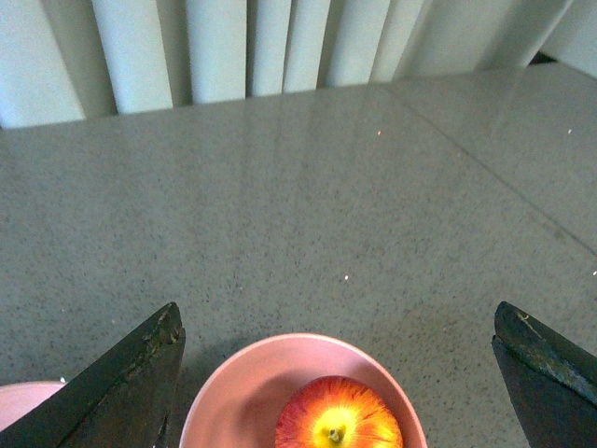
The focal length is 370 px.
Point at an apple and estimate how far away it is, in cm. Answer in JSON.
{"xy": [338, 423], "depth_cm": 18.8}
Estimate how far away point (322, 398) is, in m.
0.196
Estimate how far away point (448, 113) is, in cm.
62.6
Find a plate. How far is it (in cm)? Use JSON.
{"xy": [23, 397], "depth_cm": 21.6}
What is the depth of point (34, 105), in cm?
42.0
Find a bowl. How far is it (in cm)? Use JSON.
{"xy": [234, 393], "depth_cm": 22.9}
